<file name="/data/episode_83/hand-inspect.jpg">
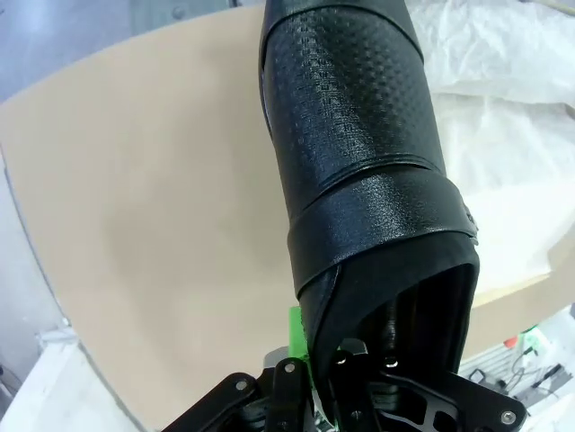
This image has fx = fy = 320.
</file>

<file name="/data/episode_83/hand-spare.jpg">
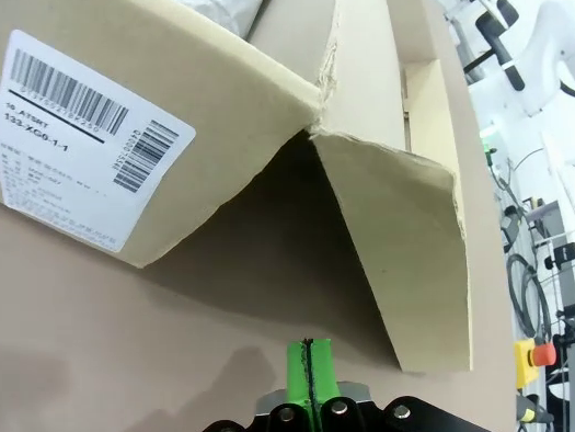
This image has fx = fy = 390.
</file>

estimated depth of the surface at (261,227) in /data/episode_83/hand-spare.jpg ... 21.3 cm
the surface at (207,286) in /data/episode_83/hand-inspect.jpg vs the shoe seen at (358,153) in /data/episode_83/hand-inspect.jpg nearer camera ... the shoe seen at (358,153) in /data/episode_83/hand-inspect.jpg
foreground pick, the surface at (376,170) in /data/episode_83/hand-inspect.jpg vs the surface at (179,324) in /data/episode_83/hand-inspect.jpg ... the surface at (376,170) in /data/episode_83/hand-inspect.jpg
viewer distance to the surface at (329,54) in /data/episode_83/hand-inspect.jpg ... 11.0 cm
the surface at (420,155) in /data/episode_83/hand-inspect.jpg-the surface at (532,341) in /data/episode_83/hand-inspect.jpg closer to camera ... the surface at (420,155) in /data/episode_83/hand-inspect.jpg
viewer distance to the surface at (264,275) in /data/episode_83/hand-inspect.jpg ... 41.0 cm
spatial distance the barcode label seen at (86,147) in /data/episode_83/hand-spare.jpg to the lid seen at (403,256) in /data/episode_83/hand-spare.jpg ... 9.3 cm
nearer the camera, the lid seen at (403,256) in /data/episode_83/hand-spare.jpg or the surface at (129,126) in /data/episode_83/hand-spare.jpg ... the surface at (129,126) in /data/episode_83/hand-spare.jpg
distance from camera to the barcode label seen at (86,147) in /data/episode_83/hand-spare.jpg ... 9.2 cm
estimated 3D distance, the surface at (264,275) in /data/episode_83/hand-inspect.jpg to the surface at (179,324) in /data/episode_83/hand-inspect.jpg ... 14.4 cm
